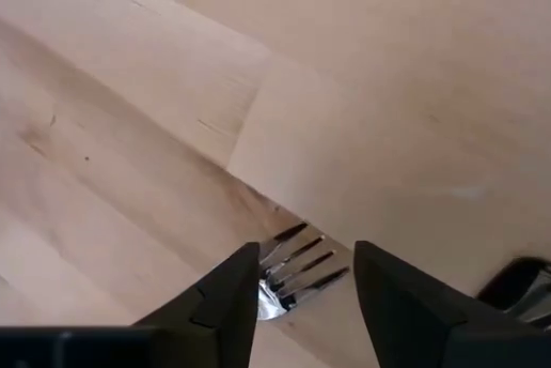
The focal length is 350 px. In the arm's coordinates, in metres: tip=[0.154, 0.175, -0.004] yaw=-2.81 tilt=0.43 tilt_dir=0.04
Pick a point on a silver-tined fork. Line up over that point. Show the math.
Silver-tined fork: pixel (282, 295)
Where the gripper would land: (320, 243)
Offset right in the picture ≈ -0.014 m
Offset up in the picture ≈ -0.022 m
Picture right, in the arm's axes = (cos(yaw), sin(yaw)) = (cos(-2.81), sin(-2.81)) = (-0.946, -0.326)
Picture up, in the arm's axes = (-sin(yaw), cos(yaw)) = (0.326, -0.946)
Move = offset right × picture right + offset up × picture up = -0.014 × (-0.946, -0.326) + (-0.022) × (0.326, -0.946) = (0.006, 0.025) m
Target = tip + move = (0.154, 0.175) + (0.006, 0.025) = (0.160, 0.200) m
Distance to move = √(0.006² + 0.025²) = 0.026 m
Lined up before moving (within 0.02 m)? 0.026 ≥ 0.02, so no
